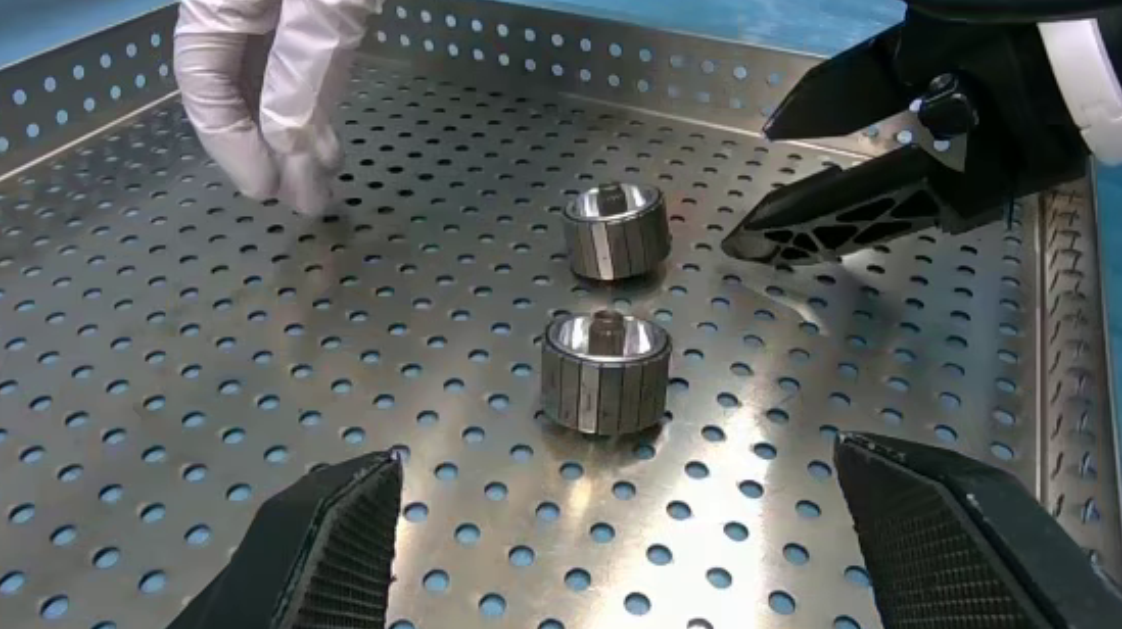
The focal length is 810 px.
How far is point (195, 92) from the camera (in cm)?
27.8
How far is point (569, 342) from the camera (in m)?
0.235
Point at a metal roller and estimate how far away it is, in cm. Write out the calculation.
Location: (603, 358)
Opposite edges: (542, 372), (667, 372)
Span in the image = 667 − 542 = 125 px
Real span ≈ 3.5 cm
Depth = focal length × real span / span in the image = 810 × 3.5 / 125 = 22.7 cm
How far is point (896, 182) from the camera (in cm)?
24.1
